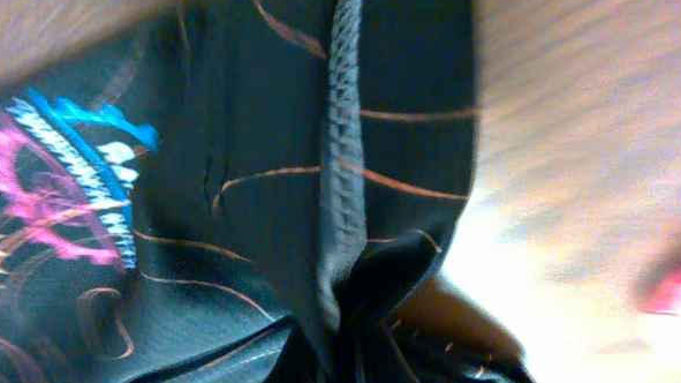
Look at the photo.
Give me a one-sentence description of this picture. A close-up of dark fabric with thin orange-brown lines, a grey textured strip and a pink and blue design, over a blurry light brown surface.
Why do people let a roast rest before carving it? Resting lets the juices settle so less runs out when it's cut.
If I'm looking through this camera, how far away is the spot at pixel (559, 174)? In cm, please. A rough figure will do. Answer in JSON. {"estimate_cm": 10}
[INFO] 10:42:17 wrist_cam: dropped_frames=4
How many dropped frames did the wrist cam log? 4 frames
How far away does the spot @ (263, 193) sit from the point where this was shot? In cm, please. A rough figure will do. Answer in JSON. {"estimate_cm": 11}
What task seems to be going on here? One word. Folding
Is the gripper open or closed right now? It looks closed, with the dark tips together at the bottom edge.
